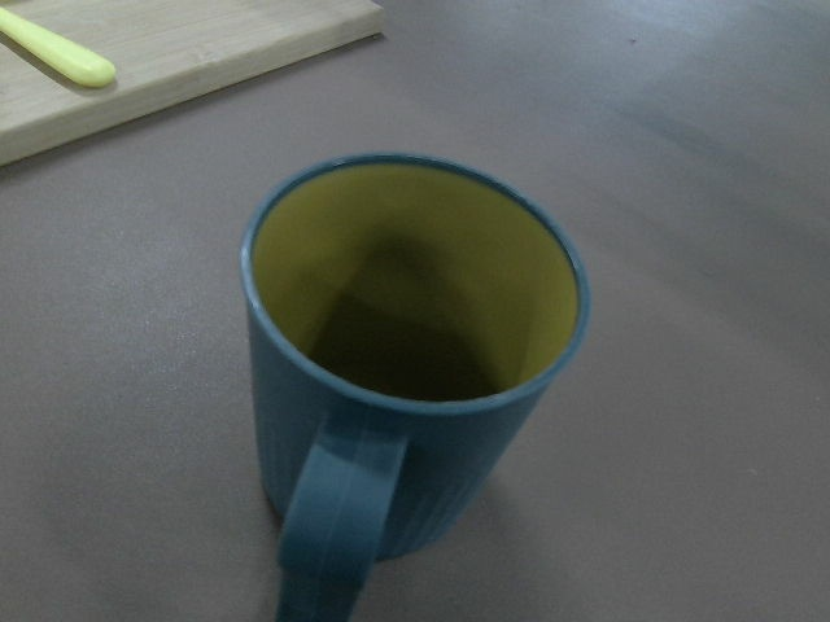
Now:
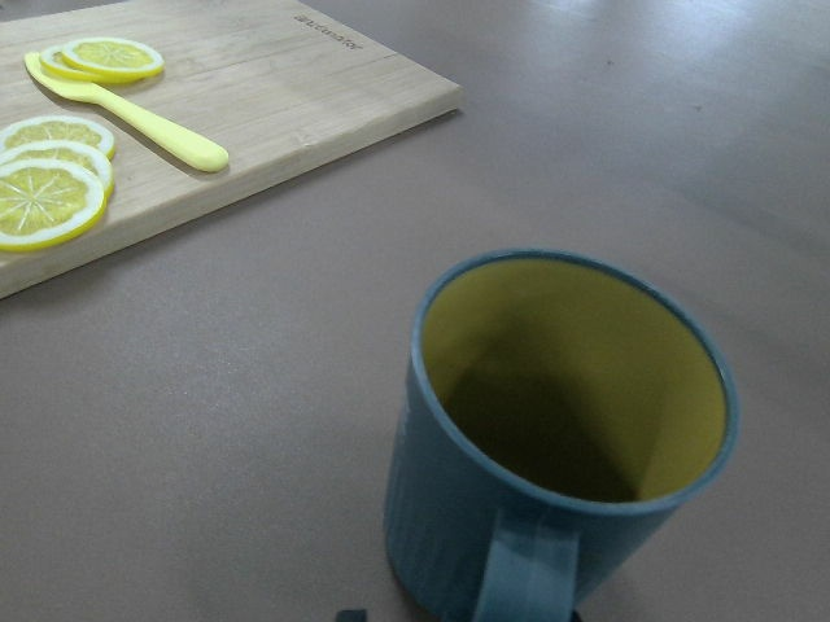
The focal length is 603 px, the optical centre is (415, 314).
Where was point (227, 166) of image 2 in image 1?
[114, 82]
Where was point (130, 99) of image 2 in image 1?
[11, 8]
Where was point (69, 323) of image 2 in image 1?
out of view
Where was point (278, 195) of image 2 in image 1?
[174, 115]
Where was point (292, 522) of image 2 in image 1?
[161, 448]
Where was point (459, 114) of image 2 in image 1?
[382, 39]
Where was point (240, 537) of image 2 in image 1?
[103, 463]
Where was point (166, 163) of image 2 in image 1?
[46, 77]
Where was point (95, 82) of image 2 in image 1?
out of view
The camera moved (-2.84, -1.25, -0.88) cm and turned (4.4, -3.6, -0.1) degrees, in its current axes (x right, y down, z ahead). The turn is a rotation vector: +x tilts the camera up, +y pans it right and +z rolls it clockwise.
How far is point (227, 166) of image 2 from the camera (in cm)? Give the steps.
In image 1: (114, 82)
Lens distortion: small
Corrected for the turn = (114, 82) rotated by (-4.4, 3.6, 0.1) degrees = (167, 139)
Shift in x = 167 - 227 = -60 px
Pixels from centre = 167 - 415 = -248 px
Depth = (focal length * move right - pixels from centre * move ahead) / shift = (603 * (-2.84) - (-248) * (-0.88)) / (-60) = (-1712.52 - 218.24) / (-60) = -1930.76 / (-60) = 32.2 cm
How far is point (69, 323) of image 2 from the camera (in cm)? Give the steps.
In image 1: out of view, so can't triangulate
Depth ~ 25.3 cm
